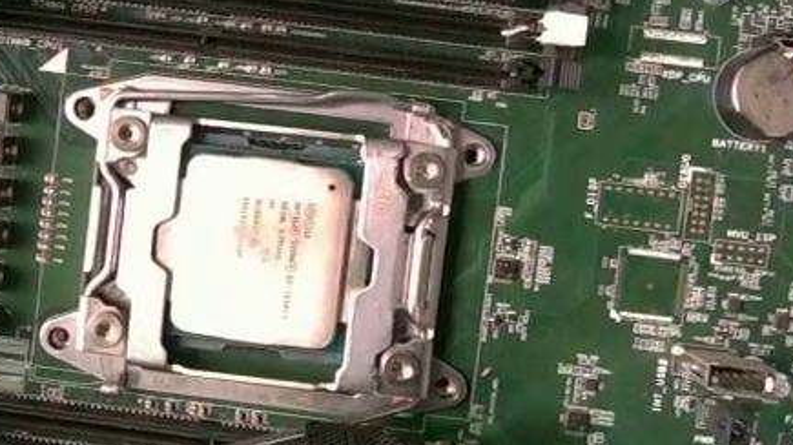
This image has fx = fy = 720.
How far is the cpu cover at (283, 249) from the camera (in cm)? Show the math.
Actual span: about 8.3 cm
Opposite edges: (90, 228), (442, 267)
Span in pixels = sqrt((442 - 90)^2 + (267 - 228)^2) = 354 px
Depth = focal length * actual span / span in pixels = 720 * 8.3 / 354 = 16.9 cm
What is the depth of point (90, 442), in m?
0.172
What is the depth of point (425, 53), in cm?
17.0
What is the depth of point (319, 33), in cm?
17.1
